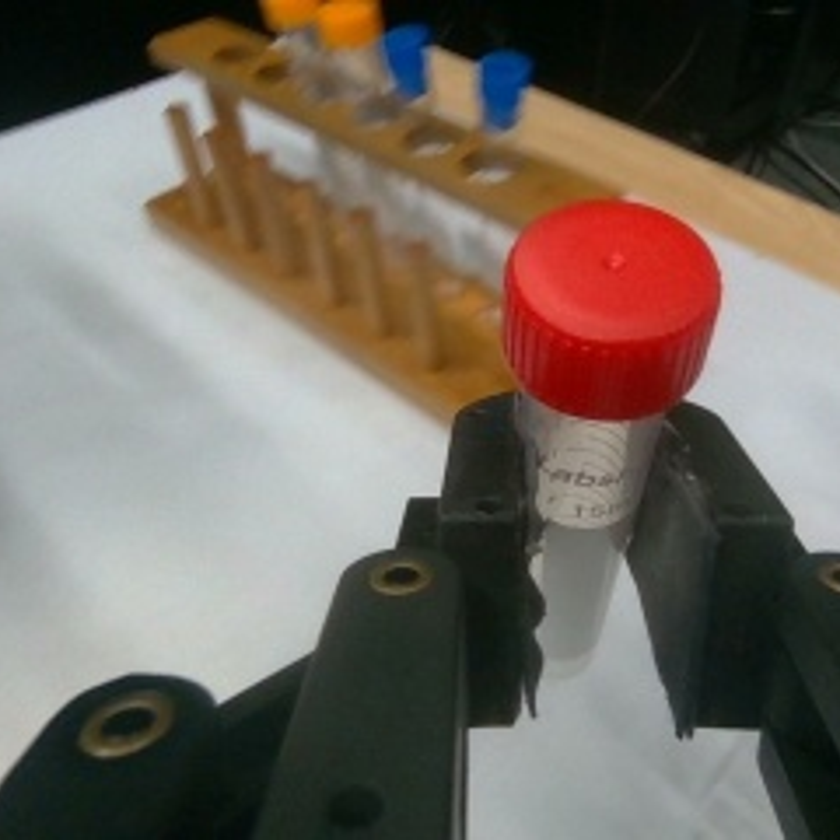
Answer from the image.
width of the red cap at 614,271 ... 0.017 m
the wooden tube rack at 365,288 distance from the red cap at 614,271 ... 0.241 m
